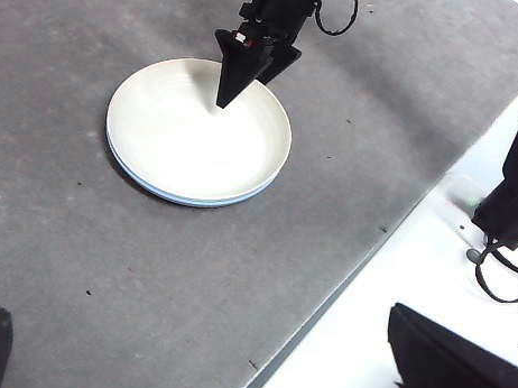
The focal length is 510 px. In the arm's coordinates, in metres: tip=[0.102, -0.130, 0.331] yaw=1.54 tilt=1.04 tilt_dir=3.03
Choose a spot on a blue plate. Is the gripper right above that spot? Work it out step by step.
Blue plate: pixel (172, 197)
Where the gripper would land: below the image
Error right in the image ≈ 0.008 m
Error up in the image ≈ 0.264 m
Image right, in the arm's axes = (cos(yaw), sin(yaw)) = (cos(1.54), sin(1.54)) = (0.031, 1.000)
Image up, in the arm's axes = (-sin(yaw), cos(yaw)) = (-1.000, 0.031)
Move = error right · image right + error up · image up = 0.008 · (0.031, 1.000) + 0.264 · (-1.000, 0.031) = (-0.264, 0.016) m
Goal = tip + move = (0.102, -0.130) + (-0.264, 0.016) = (-0.162, -0.114) m
Distance to move = √((-0.264)² + 0.016²) = 0.264 m
Lined up (within 0.02 m)? 0.264 ≥ 0.02, so no
